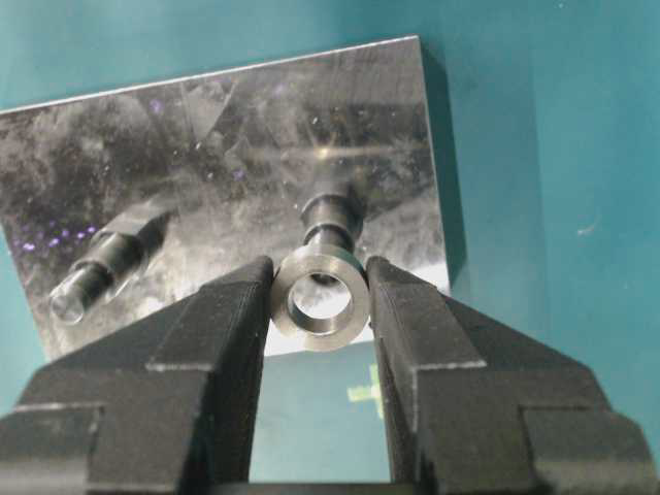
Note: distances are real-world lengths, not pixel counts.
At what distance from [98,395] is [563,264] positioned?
0.678 feet

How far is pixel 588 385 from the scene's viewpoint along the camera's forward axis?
82 millimetres

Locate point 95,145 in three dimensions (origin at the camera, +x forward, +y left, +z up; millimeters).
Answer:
(216, 74, 36)

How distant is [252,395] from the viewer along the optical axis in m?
0.132

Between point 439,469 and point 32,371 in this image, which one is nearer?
point 439,469

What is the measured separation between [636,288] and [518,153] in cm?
7.2

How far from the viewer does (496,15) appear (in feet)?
0.723

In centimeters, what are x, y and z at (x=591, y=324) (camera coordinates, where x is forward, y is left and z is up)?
(26.1, -10.3, -2.6)

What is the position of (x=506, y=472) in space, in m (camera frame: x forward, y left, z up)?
(0.078, -0.021, -0.025)

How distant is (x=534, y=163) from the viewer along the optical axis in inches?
9.38

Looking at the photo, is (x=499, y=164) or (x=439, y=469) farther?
(x=499, y=164)

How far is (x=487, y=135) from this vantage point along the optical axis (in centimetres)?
23.5

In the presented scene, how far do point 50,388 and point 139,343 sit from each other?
0.054 feet

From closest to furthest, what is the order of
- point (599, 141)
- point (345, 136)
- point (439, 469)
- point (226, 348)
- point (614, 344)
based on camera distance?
point (439, 469) < point (226, 348) < point (345, 136) < point (599, 141) < point (614, 344)

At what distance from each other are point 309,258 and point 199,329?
0.051 meters

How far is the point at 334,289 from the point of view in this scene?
0.753 ft

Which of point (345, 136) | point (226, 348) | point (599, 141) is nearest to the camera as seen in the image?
point (226, 348)

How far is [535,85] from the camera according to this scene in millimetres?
228

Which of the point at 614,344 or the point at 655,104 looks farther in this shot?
the point at 614,344

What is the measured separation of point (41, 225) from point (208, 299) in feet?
0.434

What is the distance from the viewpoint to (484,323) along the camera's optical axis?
106 mm

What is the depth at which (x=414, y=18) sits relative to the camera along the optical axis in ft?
0.726
